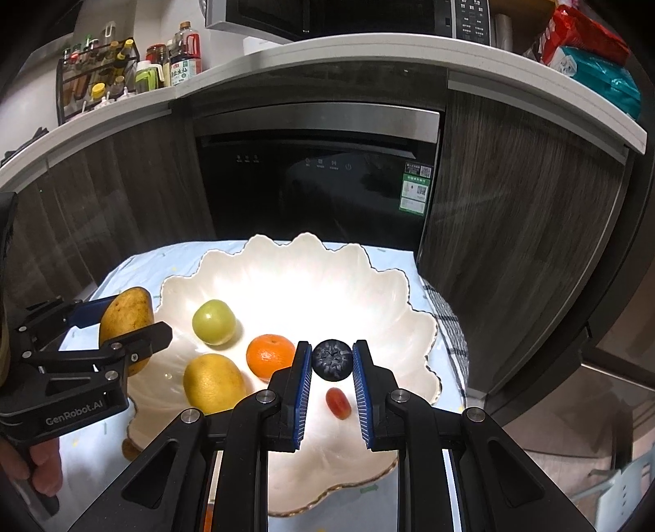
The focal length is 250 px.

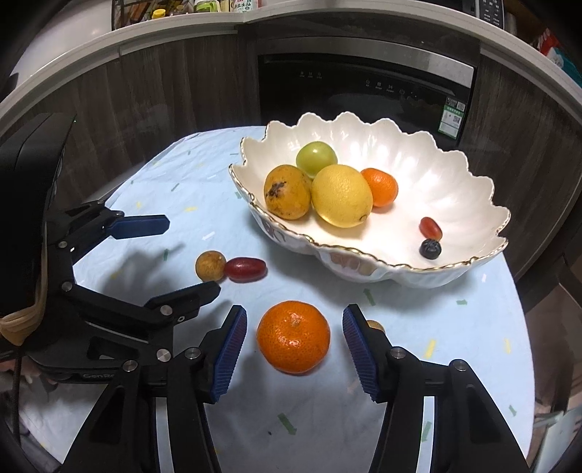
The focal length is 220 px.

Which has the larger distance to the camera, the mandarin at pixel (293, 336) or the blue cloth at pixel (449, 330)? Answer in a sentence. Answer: Of the mandarin at pixel (293, 336) and the blue cloth at pixel (449, 330), the more remote from the camera is the blue cloth.
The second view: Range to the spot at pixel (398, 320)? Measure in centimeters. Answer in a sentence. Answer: Looking through the camera, the spot at pixel (398, 320) is about 15.3 cm away.
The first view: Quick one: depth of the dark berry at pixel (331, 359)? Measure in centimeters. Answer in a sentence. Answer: Looking through the camera, the dark berry at pixel (331, 359) is about 11.1 cm away.
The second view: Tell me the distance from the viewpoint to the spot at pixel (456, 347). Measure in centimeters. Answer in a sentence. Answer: Measured from the camera, the spot at pixel (456, 347) is 13.1 cm away.
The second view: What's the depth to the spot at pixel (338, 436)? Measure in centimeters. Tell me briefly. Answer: The spot at pixel (338, 436) sits 10.1 cm from the camera.
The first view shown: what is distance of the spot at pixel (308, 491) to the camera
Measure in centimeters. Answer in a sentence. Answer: By my estimate, the spot at pixel (308, 491) is 11.7 cm from the camera.
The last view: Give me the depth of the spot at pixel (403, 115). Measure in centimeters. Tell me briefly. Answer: The spot at pixel (403, 115) sits 38.9 cm from the camera.
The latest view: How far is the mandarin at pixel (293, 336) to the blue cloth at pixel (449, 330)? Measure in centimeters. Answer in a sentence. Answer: In the real scene, the mandarin at pixel (293, 336) and the blue cloth at pixel (449, 330) are separated by 12.9 cm, point to point.
